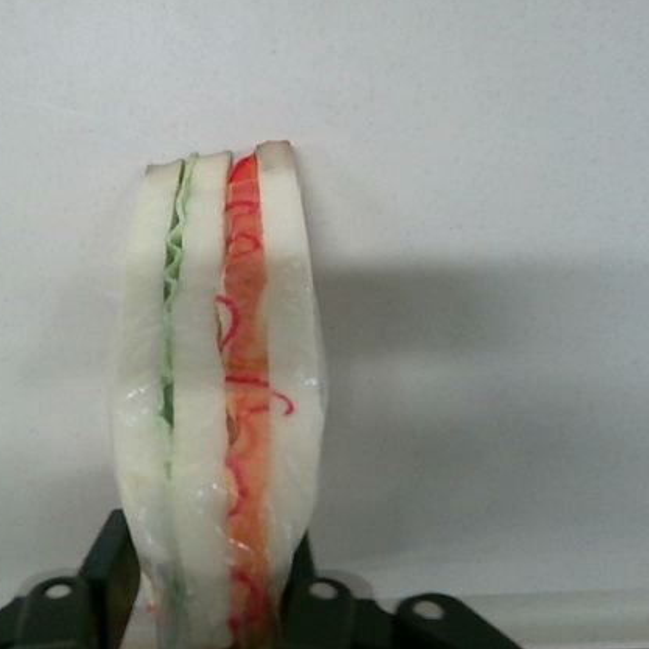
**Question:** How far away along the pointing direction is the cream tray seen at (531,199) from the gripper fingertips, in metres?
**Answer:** 0.043

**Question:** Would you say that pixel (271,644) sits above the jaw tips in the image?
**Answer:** no

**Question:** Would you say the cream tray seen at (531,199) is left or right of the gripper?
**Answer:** right

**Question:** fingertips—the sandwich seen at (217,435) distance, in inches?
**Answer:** 1.9

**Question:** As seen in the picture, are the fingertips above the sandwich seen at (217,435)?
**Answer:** no

